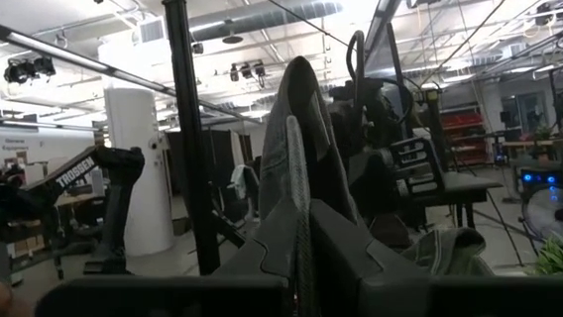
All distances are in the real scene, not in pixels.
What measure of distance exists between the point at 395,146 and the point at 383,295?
260mm

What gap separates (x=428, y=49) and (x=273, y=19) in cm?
244.9

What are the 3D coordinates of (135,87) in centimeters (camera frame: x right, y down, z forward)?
(-188.8, -91.5, 404.7)

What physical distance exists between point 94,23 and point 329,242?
13.817ft

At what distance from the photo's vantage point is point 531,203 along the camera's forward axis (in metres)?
2.994

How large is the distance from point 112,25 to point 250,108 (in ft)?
7.124

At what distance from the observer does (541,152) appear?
3.767 metres

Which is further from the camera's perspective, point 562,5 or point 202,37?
point 562,5

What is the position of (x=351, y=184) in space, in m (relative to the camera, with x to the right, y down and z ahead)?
(0.061, 0.023, 0.283)

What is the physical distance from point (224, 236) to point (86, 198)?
3.331 metres

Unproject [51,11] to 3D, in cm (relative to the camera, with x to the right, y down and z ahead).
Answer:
(-231.9, -148.1, 309.2)

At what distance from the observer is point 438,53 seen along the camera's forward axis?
4.544m

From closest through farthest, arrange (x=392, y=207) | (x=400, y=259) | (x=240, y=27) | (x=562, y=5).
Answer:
1. (x=400, y=259)
2. (x=392, y=207)
3. (x=240, y=27)
4. (x=562, y=5)

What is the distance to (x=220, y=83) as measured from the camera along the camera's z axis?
477.4 cm

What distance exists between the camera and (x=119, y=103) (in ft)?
12.688

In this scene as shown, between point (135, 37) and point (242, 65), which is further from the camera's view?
point (242, 65)

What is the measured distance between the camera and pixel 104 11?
3.276 m

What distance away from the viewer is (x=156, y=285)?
0.035 meters

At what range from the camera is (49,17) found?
10.416 ft

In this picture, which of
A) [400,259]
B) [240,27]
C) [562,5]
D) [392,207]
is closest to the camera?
[400,259]

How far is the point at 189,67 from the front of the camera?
64.3 centimetres

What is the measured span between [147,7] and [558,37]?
526.1 centimetres

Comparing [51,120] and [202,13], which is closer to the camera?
[202,13]
